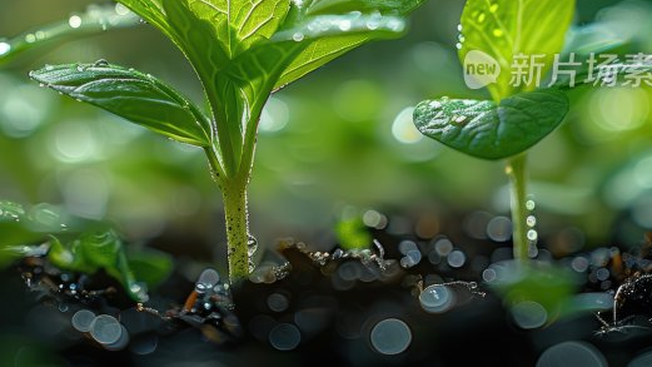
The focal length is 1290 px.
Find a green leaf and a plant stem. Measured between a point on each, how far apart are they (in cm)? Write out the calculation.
Green leaf: at (6, 55), depth ~ 16.7 cm
Plant stem: at (518, 208), depth ~ 16.6 cm
Gap in the image plane ~ 6.9 cm
Depth gap = 16.7 - 16.6 = 0.1 cm
Distance = sqrt(gap in the image plane**2 + depth gap**2) = sqrt(6.9**2 + 0.1**2) = 6.9 cm
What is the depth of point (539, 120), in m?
0.142
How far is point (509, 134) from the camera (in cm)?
13.9
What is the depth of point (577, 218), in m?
0.196
